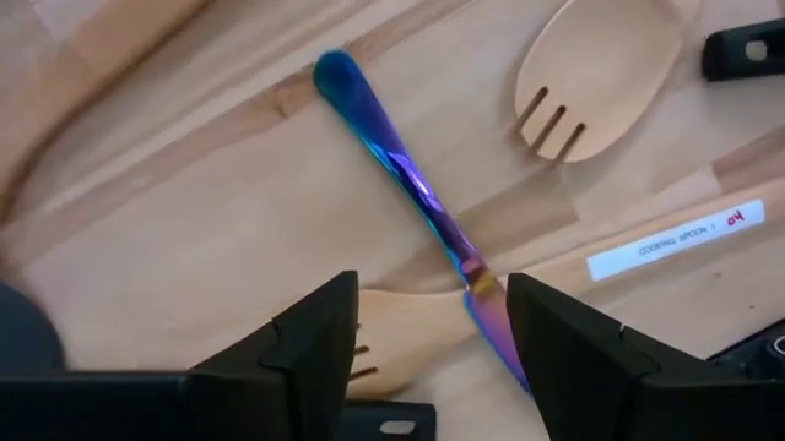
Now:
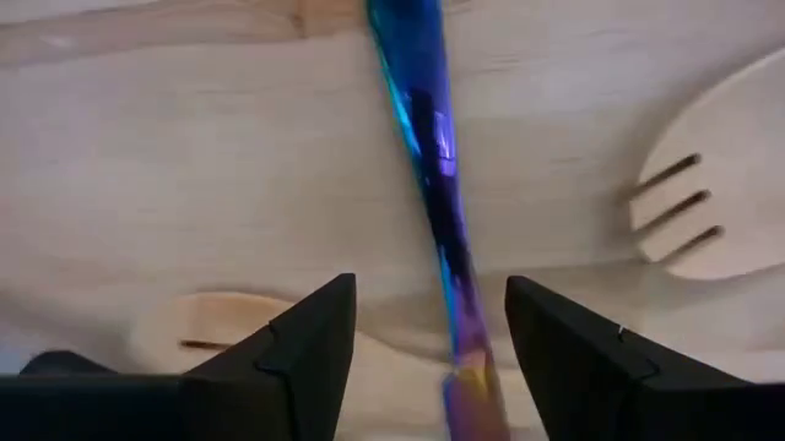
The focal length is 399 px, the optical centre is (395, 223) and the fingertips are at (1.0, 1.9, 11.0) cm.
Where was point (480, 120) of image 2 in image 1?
[412, 121]
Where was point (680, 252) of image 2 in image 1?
[567, 148]
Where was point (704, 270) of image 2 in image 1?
[588, 150]
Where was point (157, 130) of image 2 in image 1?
[214, 212]
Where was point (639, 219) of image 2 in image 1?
[530, 139]
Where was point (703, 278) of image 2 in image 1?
[590, 157]
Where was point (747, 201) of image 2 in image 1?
[590, 100]
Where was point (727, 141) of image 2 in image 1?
[558, 72]
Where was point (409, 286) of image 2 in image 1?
[411, 247]
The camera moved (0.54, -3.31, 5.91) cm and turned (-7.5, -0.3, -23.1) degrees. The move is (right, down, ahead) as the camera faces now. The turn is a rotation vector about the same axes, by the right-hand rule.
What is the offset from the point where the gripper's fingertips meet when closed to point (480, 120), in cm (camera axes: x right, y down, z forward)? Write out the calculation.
In image 1: (412, 121)
Lens distortion: small
Corrected for the turn = (412, 121) rotated by (7.5, 0.3, 23.1) degrees = (466, 81)
Shift in y = 81 - 120 = -39 px
Pixels from centre = 81 - 223 = -142 px
Depth = (focal length * move down - pixels from centre * move ahead) / shift = (399 * (-3.31) - (-142) * 5.91) / (-39) = (-1320.69 - (-839.22)) / (-39) = -481.47 / (-39) = 12.3 cm
Right of the camera = (x - centre x) * depth / focal length = (480 - 395) * 12.3 / 399 = 2.6 cm
Down from the camera = (y - centre y) * depth / focal length = (120 - 223) * 12.3 / 399 = -3.2 cm
From the fingertips = (right, down, depth) - fingertips = (2.6, -3.2, 12.3) - (1.0, 1.9, 11.0) = (1.6, -5.1, 1.3) cm
Between the fingers? no
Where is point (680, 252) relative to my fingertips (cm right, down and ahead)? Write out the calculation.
In image 1: (567, 148)
Lens distortion: small
Corrected for the turn = (567, 148) rotated by (7.5, 0.3, 23.1) degrees = (600, 170)
Shift in y = 170 - 252 = -82 px
Pixels from centre = 170 - 223 = -53 px
Depth = (focal length * move down - pixels from centre * move ahead) / shift = (399 * (-3.31) - (-53) * 5.91) / (-82) = (-1320.69 - (-313.23)) / (-82) = -1007.46 / (-82) = 12.3 cm
Right of the camera = (x - centre x) * depth / focal length = (680 - 395) * 12.3 / 399 = 8.8 cm
Down from the camera = (y - centre y) * depth / focal length = (252 - 223) * 12.3 / 399 = 0.9 cm
From the fingertips = (right, down, depth) - fingertips = (8.8, 0.9, 12.3) - (1.0, 1.9, 11.0) = (7.8, -1.0, 1.3) cm
Between the fingers? no
